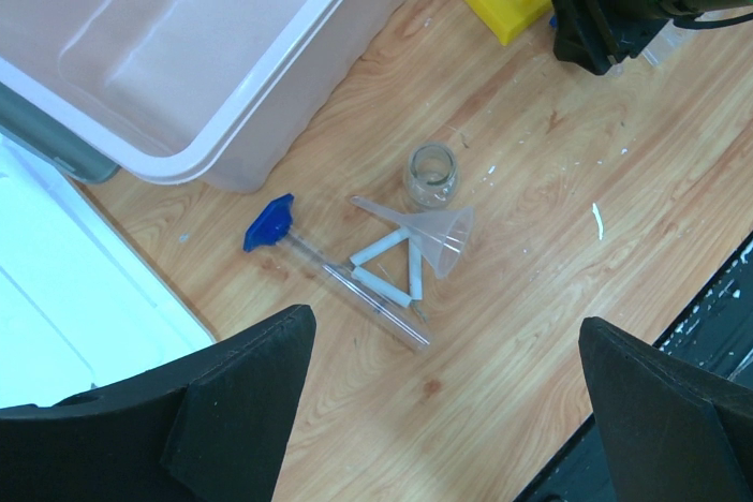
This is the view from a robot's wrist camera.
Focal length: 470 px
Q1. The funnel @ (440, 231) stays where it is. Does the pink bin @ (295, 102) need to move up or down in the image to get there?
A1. Down.

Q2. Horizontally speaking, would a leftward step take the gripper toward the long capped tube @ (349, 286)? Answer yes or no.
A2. Yes.

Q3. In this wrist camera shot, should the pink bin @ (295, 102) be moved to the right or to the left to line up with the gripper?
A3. Right.

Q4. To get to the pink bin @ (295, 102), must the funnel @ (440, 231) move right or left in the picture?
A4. Left.

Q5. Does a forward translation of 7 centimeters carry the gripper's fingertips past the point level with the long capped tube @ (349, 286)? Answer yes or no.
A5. No.

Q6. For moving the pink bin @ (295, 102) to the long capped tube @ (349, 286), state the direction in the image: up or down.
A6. Down.

